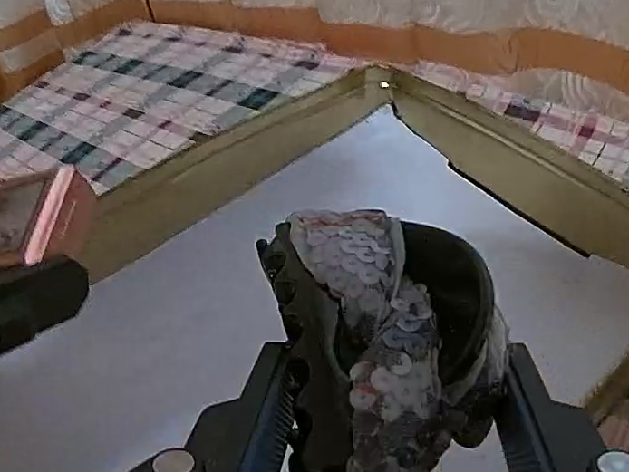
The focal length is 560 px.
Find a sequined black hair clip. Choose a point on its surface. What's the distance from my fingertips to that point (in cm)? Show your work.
Where the fingertips would meet: pixel (395, 367), depth ≈ 12.9 cm
Sequined black hair clip: pixel (385, 351), depth ≈ 9.5 cm
Ahead = object depth − fingertip depth = 9.5 − 12.9 = -3.4 cm
Right of the fingertips ≈ -0.2 cm
Down from the fingertips ≈ -1.2 cm
Distance = √(ahead² + right² + down²) = √((-3.4)² + (-0.2)² + (-1.2)²) = 3.6 cm
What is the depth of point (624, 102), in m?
0.334
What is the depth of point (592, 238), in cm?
23.3
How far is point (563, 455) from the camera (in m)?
0.075
